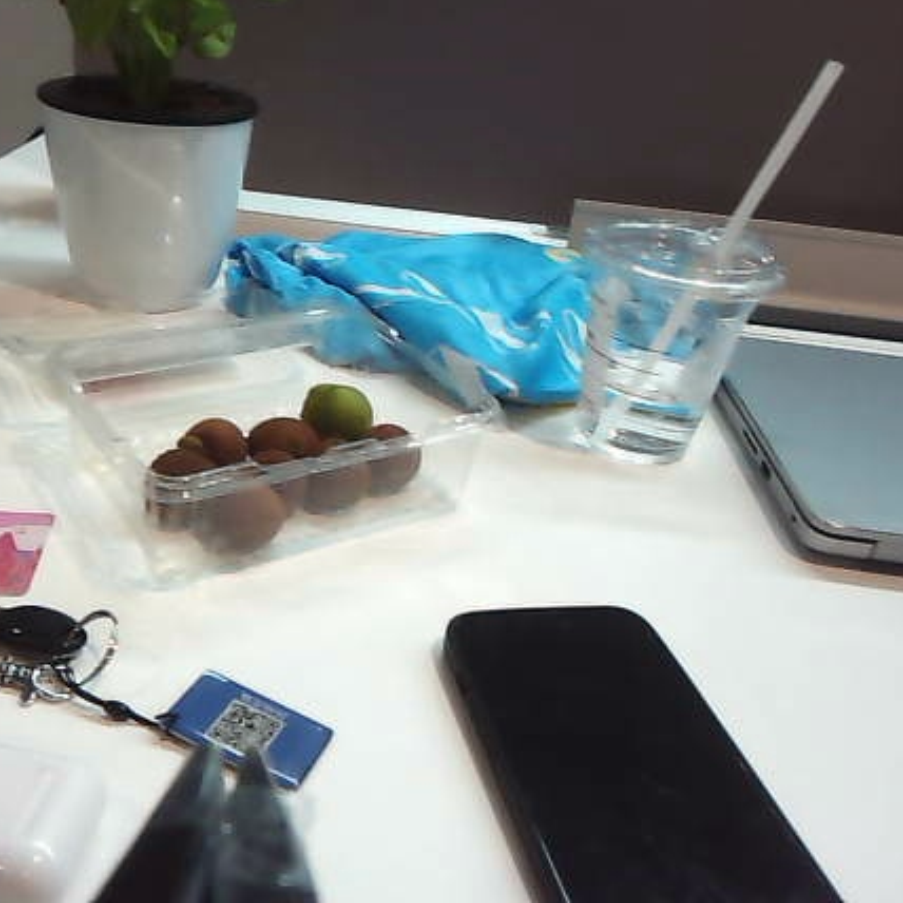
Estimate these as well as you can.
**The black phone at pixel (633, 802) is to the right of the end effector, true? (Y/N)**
Y.

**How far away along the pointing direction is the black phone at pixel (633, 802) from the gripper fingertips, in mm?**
131

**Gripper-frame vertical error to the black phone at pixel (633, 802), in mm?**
down by 168

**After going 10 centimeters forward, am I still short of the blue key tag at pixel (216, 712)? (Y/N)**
Y.

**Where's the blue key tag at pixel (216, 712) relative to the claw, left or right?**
left

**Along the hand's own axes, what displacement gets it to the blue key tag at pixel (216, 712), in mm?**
left by 27; down by 165; forward by 163

